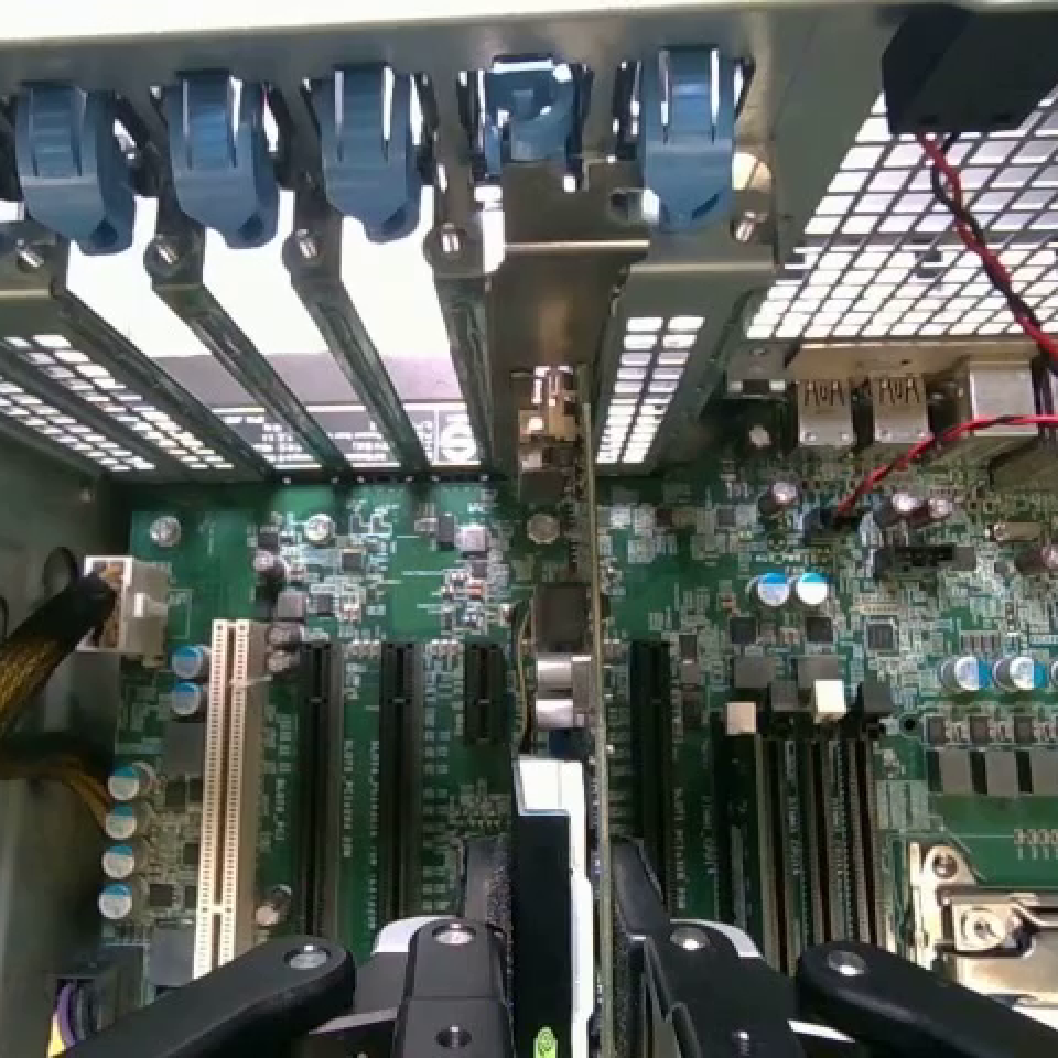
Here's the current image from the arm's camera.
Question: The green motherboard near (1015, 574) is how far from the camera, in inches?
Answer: Close to 8 in.

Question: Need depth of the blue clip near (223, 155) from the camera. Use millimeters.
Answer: I'd estimate 109 mm.

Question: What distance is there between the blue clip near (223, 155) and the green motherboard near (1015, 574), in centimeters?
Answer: 20 cm or so.

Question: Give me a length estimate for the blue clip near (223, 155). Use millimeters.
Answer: Somewhere around 22 mm.

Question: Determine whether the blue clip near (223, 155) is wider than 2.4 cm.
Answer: nope

